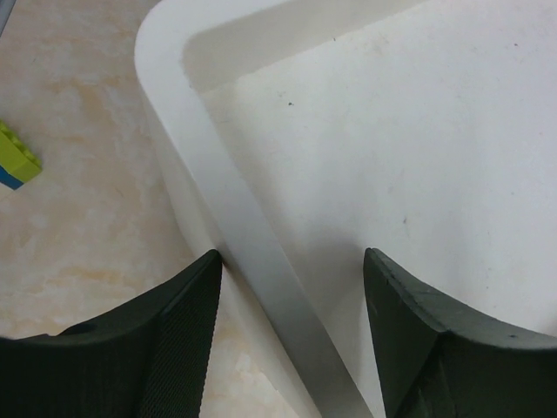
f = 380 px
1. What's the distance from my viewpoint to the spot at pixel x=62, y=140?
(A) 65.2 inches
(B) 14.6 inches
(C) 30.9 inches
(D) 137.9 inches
B
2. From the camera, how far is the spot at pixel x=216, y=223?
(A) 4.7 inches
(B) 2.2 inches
A
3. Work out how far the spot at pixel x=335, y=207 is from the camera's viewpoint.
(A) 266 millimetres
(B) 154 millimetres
B
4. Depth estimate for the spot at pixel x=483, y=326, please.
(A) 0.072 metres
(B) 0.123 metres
A
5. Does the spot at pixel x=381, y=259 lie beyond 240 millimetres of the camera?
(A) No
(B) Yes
A
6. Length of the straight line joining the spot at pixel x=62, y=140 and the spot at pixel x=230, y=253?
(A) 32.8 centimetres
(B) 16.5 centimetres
A
